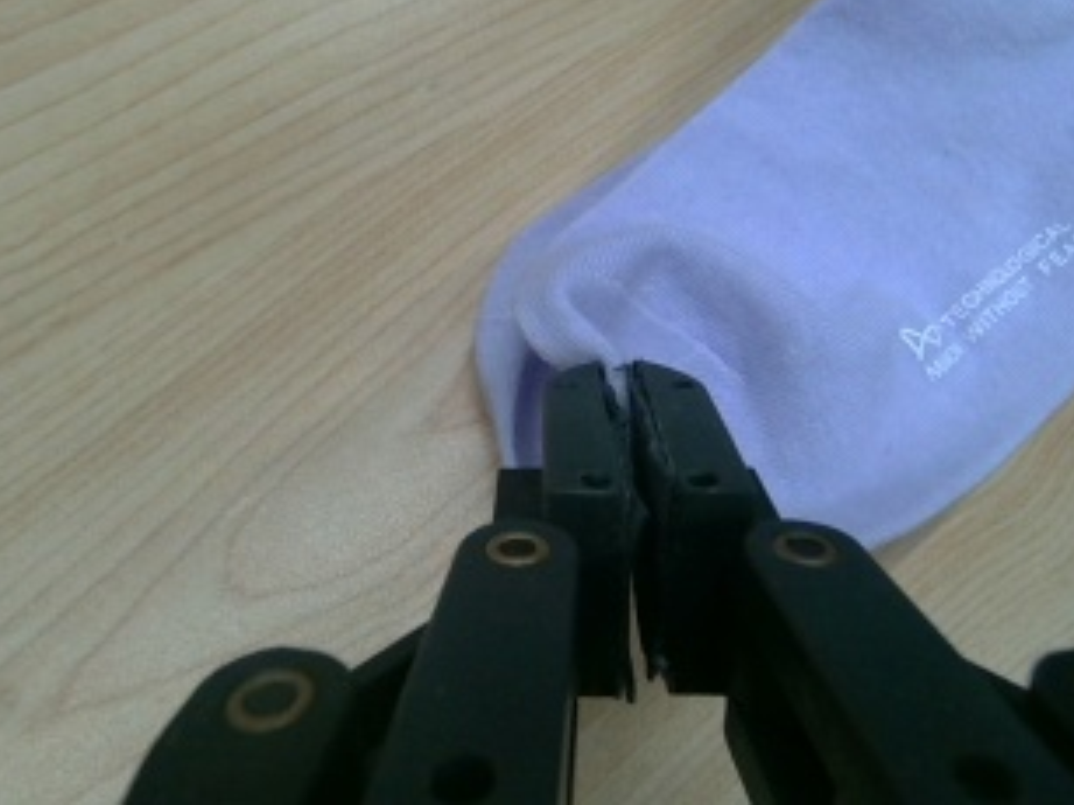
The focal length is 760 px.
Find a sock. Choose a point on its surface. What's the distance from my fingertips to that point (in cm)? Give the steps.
Where the fingertips would meet: pixel (607, 398), depth ~ 11.2 cm
Sock: pixel (886, 250), depth ~ 14.4 cm
Forward = object depth - fingertip depth = 14.4 - 11.2 = 3.2 cm
Right of the fingertips ~ 5.6 cm
Down from the fingertips ~ -2.8 cm
Straight-line distance = sqrt(forward**2 + right**2 + down**2) = sqrt(3.2**2 + 5.6**2 + (-2.8)**2) = 7.0 cm
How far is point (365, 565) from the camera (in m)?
0.126
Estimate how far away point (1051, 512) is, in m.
0.144
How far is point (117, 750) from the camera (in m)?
0.112
